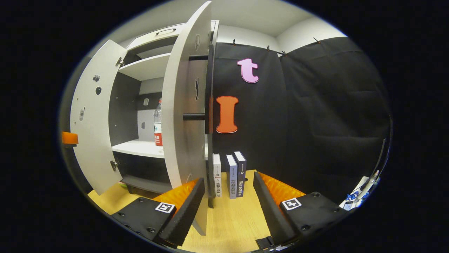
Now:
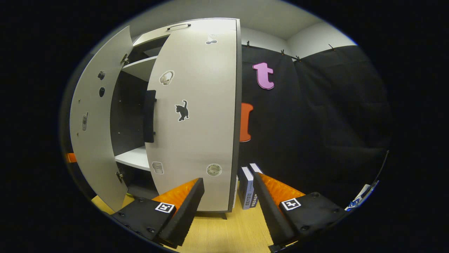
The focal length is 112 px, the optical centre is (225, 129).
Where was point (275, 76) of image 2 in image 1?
[259, 71]
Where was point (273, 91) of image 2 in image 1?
[258, 84]
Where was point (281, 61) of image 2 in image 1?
[266, 57]
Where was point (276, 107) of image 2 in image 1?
[261, 99]
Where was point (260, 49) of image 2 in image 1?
[246, 46]
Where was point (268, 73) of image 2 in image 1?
[253, 68]
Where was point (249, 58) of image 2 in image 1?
[233, 55]
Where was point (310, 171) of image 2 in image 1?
[300, 162]
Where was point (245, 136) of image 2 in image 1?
[230, 127]
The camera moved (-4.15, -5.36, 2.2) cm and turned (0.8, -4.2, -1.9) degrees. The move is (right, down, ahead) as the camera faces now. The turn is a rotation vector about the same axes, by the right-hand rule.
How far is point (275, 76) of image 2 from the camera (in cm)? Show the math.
Same point in image 1: (259, 71)
Lens distortion: too large to triangulate
Depth by eye: about 77.9 cm
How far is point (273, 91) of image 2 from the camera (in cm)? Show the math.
Same point in image 1: (258, 84)
Lens distortion: too large to triangulate
Depth by eye: about 78.2 cm
